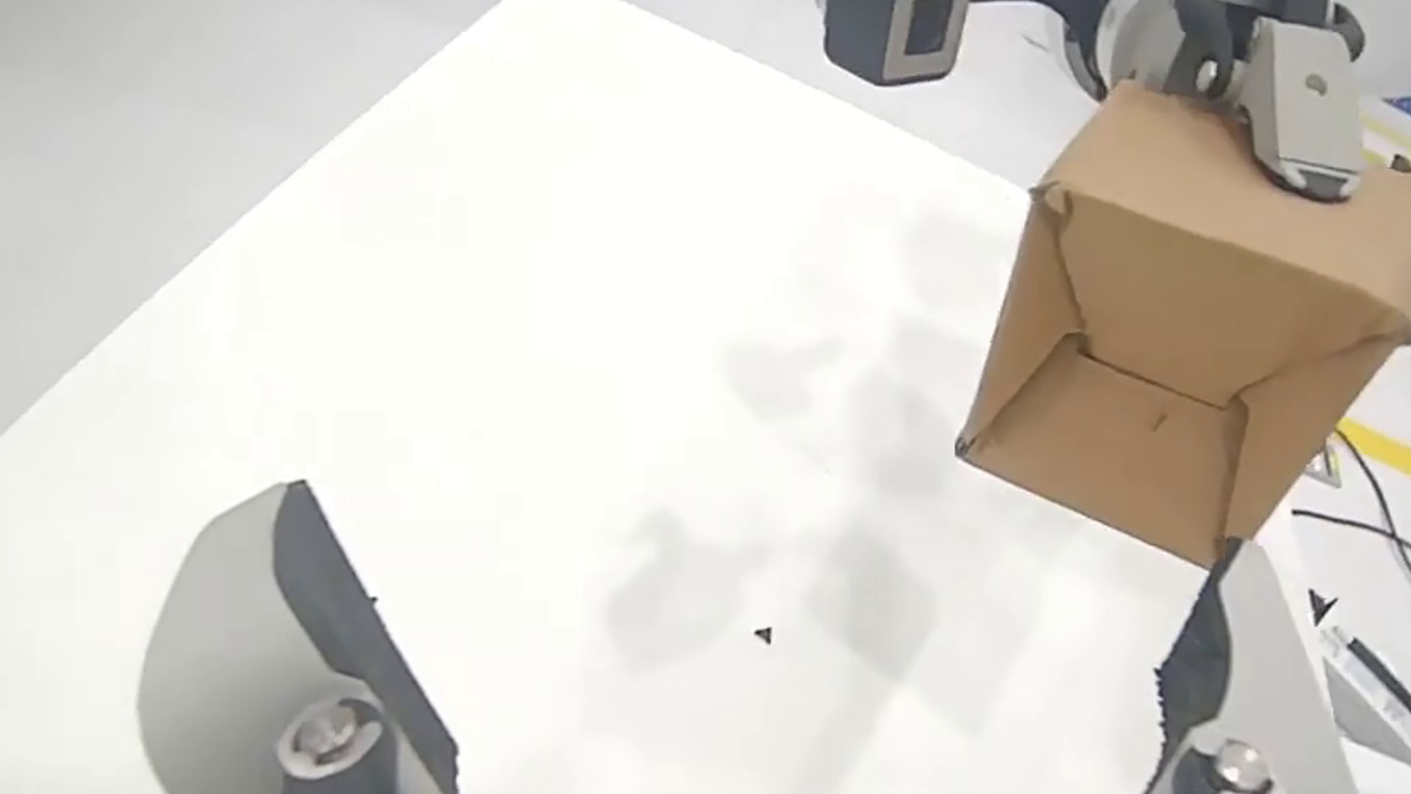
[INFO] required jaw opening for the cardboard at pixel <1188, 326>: 76 millimeters
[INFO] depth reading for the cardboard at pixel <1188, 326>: 178 millimeters
